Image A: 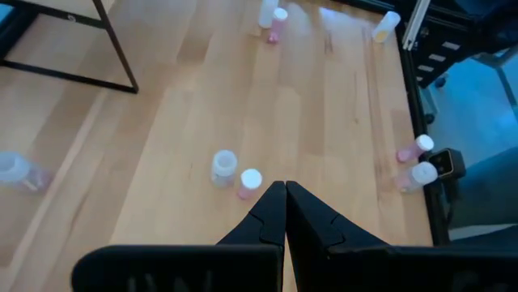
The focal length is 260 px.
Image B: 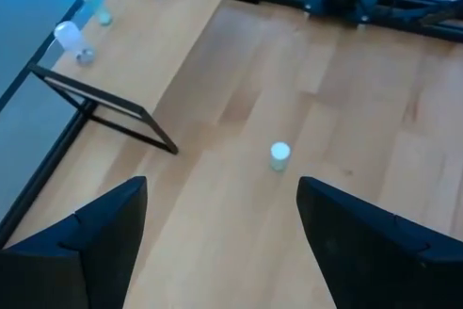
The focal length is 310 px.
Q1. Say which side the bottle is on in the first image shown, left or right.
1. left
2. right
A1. 2.

